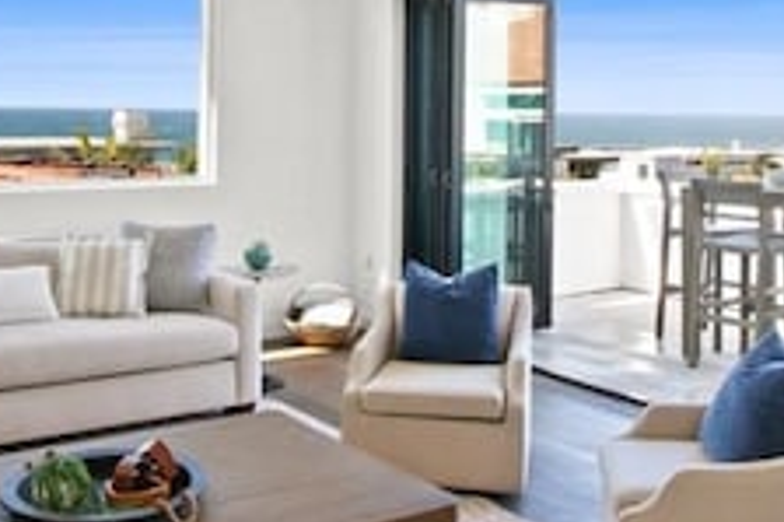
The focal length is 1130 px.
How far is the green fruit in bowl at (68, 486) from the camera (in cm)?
278.9
